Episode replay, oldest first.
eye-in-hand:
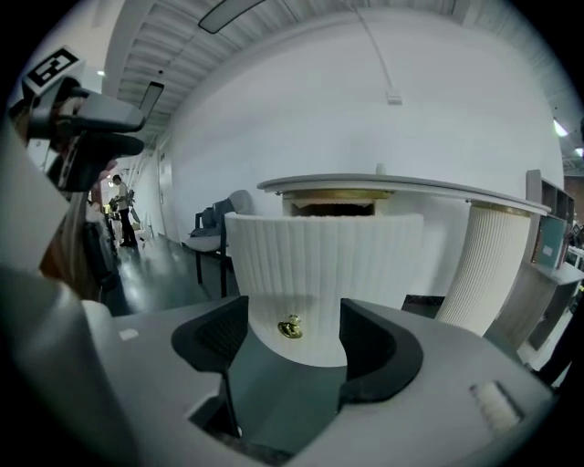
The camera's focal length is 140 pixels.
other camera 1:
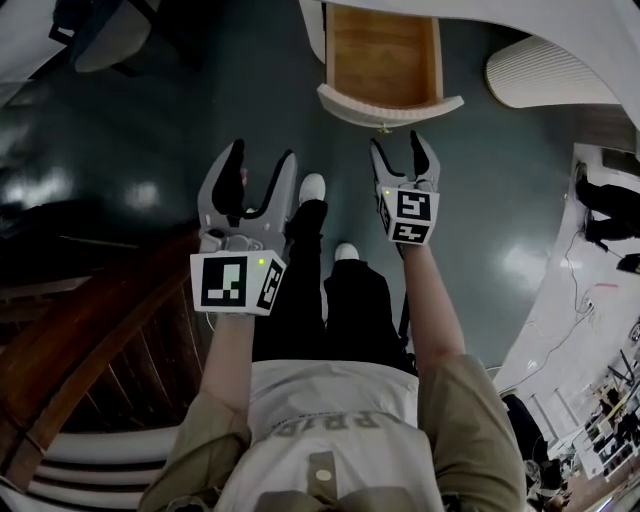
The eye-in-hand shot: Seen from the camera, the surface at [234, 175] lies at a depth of 114.4cm.
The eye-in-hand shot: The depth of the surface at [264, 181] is 102.2cm.
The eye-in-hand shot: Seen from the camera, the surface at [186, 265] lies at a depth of 136.6cm.
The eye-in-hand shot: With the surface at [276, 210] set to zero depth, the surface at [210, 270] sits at 26.1cm.
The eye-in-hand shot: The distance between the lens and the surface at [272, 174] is 97.7cm.
